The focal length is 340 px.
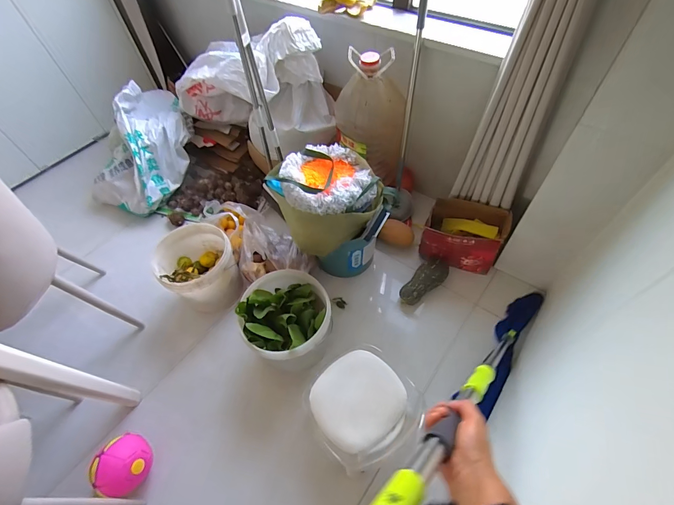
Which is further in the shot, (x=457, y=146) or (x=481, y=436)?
(x=457, y=146)

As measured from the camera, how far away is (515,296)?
3.960 ft

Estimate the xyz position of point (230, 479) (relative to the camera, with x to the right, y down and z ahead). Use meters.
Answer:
(-0.341, 0.728, 1.083)

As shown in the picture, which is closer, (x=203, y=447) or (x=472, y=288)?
(x=203, y=447)

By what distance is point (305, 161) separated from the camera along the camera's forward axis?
104.4cm

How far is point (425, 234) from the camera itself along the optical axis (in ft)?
4.053

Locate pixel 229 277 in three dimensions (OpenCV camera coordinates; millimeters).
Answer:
(-389, 90, 1219)

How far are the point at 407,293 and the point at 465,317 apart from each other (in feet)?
0.744

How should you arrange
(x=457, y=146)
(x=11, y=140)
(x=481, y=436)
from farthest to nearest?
(x=11, y=140) > (x=457, y=146) > (x=481, y=436)

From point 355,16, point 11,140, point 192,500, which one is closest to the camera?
point 192,500

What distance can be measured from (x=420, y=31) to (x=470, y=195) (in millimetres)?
557

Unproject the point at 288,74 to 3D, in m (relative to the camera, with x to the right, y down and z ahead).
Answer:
(-0.179, -0.655, 1.241)

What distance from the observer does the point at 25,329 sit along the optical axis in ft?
3.678

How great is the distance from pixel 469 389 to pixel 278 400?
0.782 metres

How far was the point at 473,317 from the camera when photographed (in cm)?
120.6

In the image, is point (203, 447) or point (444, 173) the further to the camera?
point (444, 173)

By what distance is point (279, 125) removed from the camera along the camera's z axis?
1.304 metres

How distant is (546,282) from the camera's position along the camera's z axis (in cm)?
117.8

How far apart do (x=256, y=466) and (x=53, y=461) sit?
1.904 feet

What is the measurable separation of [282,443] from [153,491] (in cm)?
39.5

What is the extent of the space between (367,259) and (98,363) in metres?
1.019

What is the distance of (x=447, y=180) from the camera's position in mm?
1424

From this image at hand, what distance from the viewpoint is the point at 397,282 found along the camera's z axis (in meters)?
1.321
